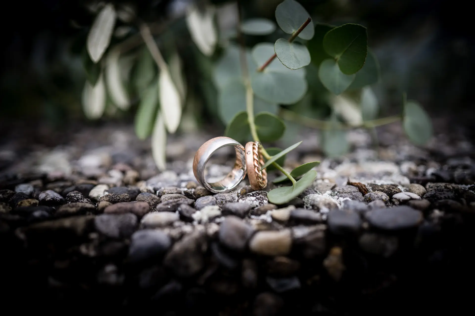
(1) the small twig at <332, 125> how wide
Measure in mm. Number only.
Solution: 3
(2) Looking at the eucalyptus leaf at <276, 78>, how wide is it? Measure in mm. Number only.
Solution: 28
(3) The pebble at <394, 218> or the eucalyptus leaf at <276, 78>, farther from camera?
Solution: eucalyptus leaf
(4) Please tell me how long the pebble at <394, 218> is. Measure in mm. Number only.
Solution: 17
